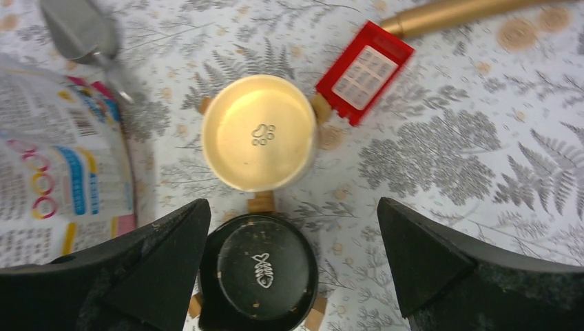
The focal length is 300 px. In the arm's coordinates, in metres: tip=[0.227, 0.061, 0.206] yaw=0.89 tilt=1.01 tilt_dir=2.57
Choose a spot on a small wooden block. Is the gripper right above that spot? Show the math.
Small wooden block: at (315, 317)
Where the gripper would land: (327, 205)
Gap right in the image ≈ -0.011 m
Gap up in the image ≈ -0.110 m
Image right, in the arm's axes = (cos(yaw), sin(yaw)) = (cos(0.89), sin(0.89)) = (0.629, 0.777)
Image up, in the arm's axes = (-sin(yaw), cos(yaw)) = (-0.777, 0.629)
Move = gap right * image right + gap up * image up = -0.011 * (0.629, 0.777) + (-0.110) * (-0.777, 0.629) = (0.079, -0.078) m
New position = tip + move = (0.227, 0.061) + (0.079, -0.078) = (0.306, -0.017) m
Length of the move = sqrt(0.079^2 + (-0.078)^2) = 0.111 m
Lined up (within 0.02 m)? 0.111 >= 0.02, so no
